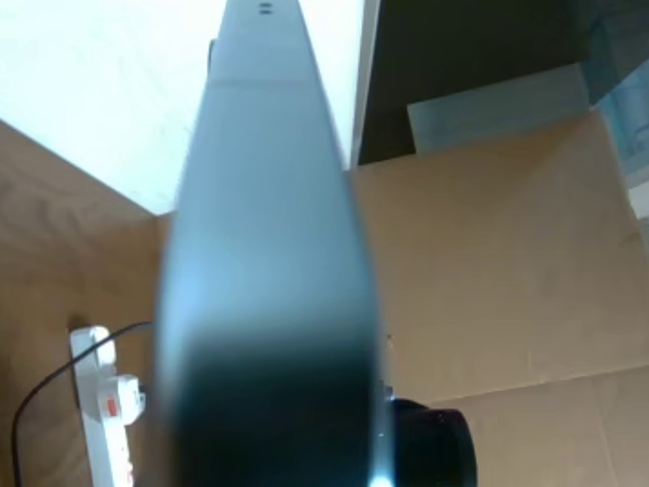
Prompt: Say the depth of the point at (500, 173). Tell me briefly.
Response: Its depth is about 99.2 cm.

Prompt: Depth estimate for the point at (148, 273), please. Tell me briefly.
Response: Around 95.7 cm.

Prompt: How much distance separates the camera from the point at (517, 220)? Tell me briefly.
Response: The depth is 97.9 cm.

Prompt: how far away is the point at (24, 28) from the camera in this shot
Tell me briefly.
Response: Depth: 42.7 cm.

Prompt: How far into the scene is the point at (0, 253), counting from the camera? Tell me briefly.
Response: 49.9 cm from the camera.

